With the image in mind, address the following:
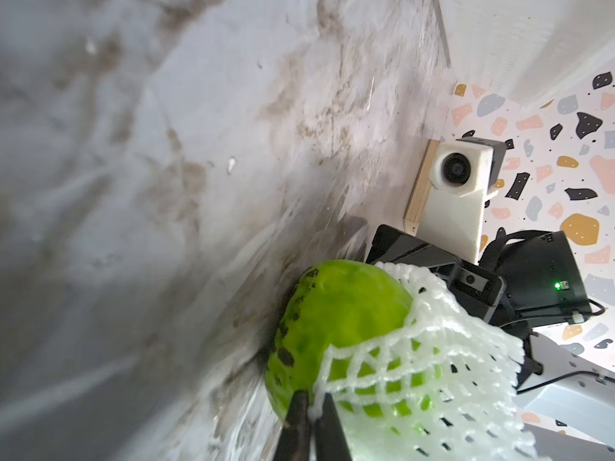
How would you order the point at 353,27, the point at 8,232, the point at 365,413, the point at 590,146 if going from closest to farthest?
1. the point at 8,232
2. the point at 365,413
3. the point at 353,27
4. the point at 590,146

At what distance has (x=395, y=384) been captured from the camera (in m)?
0.093

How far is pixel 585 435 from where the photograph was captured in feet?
0.893

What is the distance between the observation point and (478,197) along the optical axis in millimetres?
197

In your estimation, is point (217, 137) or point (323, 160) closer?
point (217, 137)

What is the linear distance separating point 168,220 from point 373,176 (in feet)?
0.545

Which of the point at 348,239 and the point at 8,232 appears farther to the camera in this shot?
the point at 348,239

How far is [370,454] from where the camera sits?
88mm

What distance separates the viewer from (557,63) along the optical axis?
0.187 meters

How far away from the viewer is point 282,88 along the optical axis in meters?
0.088

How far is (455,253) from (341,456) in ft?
0.614

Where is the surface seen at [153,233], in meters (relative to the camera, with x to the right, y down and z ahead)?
(-0.033, 0.001, 0.063)

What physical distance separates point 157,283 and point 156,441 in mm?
47

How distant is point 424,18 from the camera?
0.696ft

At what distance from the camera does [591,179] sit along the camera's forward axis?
0.521 meters

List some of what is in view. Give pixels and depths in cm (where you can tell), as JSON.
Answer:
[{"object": "net", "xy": [422, 376]}, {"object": "fruit", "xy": [337, 312], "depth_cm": 10.6}]

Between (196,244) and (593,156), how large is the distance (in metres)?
0.720

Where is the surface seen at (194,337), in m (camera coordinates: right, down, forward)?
(-0.033, 0.029, 0.083)
